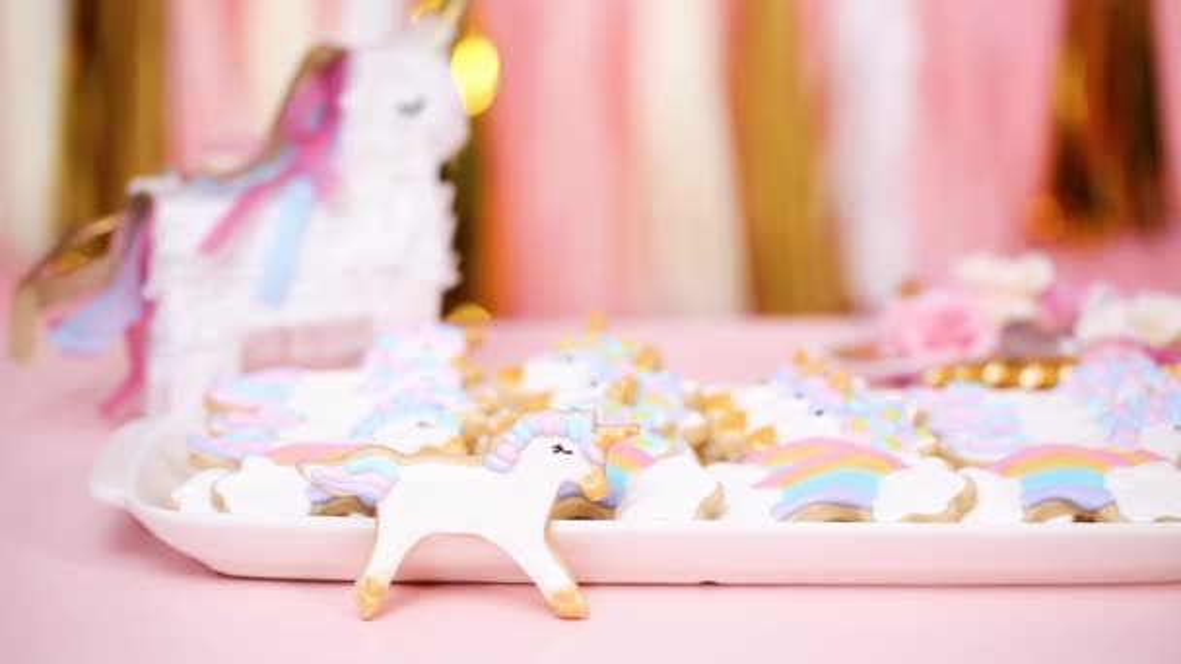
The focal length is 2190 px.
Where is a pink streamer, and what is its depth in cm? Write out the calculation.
Location: (300, 146)
Endpoints: (210, 253), (346, 59)
Size in the image = sqrt((346 - 210)^2 + (253 - 59)^2) = 237 px
Physical size ≈ 11.0 cm
Distance = focal length * physical size / size in the image = 2190 * 11.0 / 237 = 101.6 cm
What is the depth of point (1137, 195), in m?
1.38
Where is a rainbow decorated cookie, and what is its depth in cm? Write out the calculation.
Location: (857, 484)
Endpoints: (750, 461), (974, 496)
Size in the image = sqrt((974 - 750)^2 + (496 - 461)^2) = 227 px
Physical size ≈ 8.0 cm
Distance = focal length * physical size / size in the image = 2190 * 8.0 / 227 = 77.2 cm
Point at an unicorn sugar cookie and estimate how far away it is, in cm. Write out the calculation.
Location: (476, 498)
Endpoints: (321, 490), (605, 478)
Size in the image = sqrt((605 - 321)^2 + (490 - 478)^2) = 284 px
Physical size ≈ 9.7 cm
Distance = focal length * physical size / size in the image = 2190 * 9.7 / 284 = 74.8 cm
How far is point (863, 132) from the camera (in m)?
1.28
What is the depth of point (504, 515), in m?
0.74
